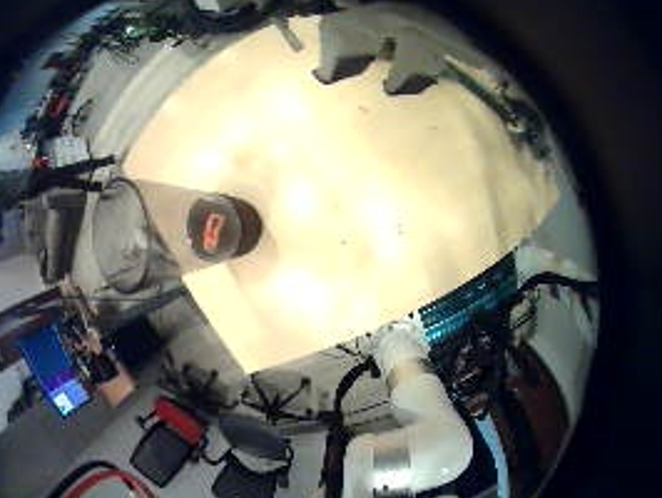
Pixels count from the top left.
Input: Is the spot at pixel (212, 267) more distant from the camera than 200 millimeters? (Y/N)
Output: Y.
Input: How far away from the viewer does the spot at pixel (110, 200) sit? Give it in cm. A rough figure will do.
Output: I'd estimate 11 centimeters.
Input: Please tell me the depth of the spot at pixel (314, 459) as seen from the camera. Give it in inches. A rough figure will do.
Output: Around 33 inches.
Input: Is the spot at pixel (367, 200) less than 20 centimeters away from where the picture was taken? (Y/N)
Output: N.
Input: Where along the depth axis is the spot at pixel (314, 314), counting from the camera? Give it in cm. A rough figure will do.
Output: Estimated at 37 centimeters.
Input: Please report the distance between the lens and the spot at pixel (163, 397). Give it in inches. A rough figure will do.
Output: Its depth is about 27 inches.
